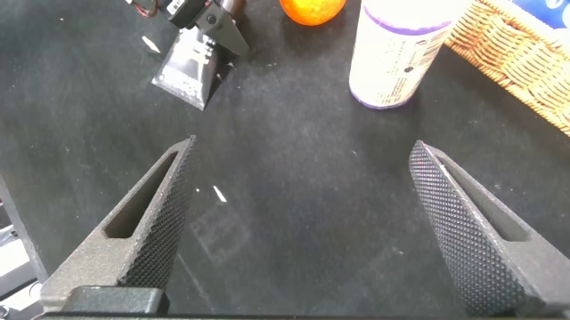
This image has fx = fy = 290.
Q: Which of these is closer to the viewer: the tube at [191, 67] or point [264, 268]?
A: Point [264, 268].
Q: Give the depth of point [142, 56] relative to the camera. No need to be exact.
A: 34 cm.
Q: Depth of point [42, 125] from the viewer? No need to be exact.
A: 34 cm.
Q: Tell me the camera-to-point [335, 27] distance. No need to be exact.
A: 31 cm.
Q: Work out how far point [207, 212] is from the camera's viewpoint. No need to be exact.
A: 28 cm.
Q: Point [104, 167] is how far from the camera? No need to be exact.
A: 31 cm.
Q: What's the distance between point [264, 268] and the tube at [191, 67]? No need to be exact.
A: 22 cm.
